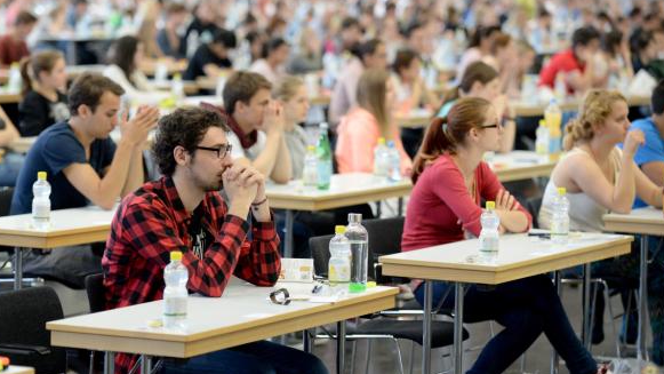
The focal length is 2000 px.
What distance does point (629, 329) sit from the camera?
9.62 m

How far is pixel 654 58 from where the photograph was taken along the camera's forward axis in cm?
1956

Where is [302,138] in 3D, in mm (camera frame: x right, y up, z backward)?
(-161, 260, -10863)

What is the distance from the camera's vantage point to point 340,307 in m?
6.04

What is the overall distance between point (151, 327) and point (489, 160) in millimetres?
6243

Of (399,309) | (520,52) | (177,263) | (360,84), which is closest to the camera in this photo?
(177,263)

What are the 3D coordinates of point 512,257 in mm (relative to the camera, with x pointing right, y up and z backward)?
(643, -252, -7131)

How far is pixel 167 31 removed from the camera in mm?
25144

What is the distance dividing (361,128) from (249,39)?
9.30 meters

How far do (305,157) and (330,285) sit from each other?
354 centimetres

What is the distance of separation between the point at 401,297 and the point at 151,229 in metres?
4.73

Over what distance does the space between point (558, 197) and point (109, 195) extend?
1.92 meters

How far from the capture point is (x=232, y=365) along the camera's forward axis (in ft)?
19.0

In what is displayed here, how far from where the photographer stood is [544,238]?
7.97 m

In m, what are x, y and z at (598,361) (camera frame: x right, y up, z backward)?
(1.20, -0.79, -9.01)

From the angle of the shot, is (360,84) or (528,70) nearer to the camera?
(360,84)

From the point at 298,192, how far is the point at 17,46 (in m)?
10.9

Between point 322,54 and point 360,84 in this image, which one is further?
point 322,54

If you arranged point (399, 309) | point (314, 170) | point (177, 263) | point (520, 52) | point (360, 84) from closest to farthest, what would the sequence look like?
point (177, 263) < point (399, 309) < point (314, 170) < point (360, 84) < point (520, 52)

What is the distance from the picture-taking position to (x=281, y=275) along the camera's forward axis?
6687mm

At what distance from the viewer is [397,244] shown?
8172 mm

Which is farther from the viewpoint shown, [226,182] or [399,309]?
[399,309]

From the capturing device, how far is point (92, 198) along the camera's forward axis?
8516 mm
